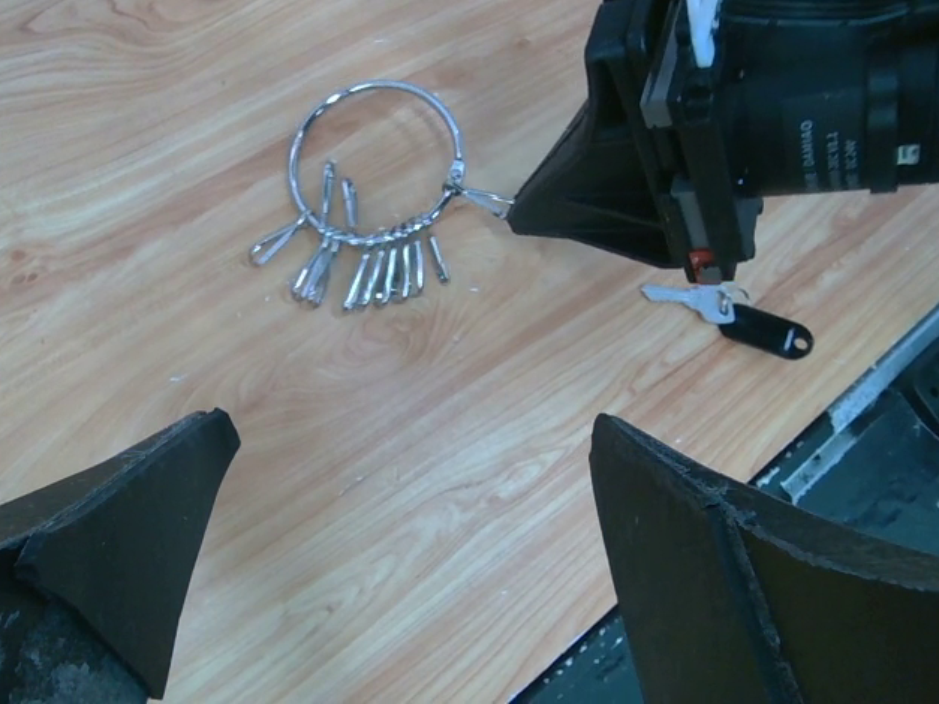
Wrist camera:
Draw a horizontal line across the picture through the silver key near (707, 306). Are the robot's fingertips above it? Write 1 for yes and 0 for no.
0.

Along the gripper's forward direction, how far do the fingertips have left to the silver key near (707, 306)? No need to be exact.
0.15 m.

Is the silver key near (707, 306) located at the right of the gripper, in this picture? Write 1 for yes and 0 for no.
1

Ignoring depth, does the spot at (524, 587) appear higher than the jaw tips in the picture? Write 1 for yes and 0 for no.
0.

